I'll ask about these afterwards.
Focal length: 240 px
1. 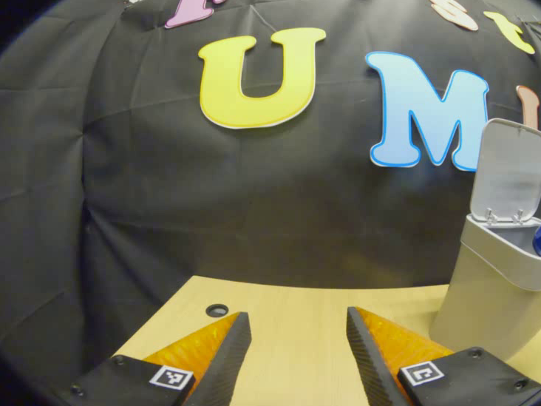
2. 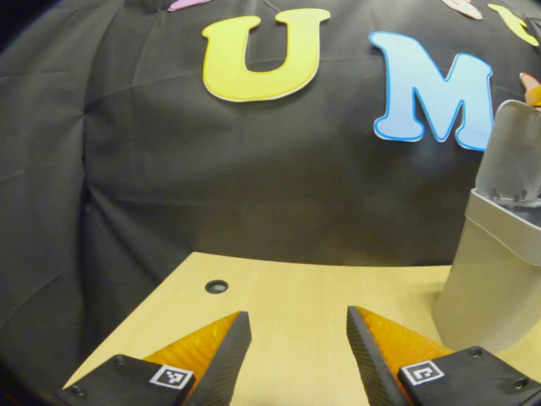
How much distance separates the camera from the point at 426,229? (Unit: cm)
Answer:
51.2
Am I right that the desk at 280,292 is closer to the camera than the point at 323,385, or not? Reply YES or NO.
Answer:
NO
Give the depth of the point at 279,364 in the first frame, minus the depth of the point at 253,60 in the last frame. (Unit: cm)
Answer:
-15.4
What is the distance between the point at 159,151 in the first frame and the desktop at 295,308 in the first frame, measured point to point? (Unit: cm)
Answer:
59.7
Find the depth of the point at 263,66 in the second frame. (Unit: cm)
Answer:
50.0
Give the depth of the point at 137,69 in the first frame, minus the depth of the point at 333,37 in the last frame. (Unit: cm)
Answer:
14.3
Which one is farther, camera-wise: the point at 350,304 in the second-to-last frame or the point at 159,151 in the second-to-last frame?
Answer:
point at 159,151 in the second-to-last frame
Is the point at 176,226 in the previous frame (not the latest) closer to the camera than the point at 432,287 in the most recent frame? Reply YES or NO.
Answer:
NO
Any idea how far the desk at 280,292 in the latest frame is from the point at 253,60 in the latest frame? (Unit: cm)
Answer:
64.9
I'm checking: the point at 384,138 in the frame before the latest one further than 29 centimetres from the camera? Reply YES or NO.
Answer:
YES
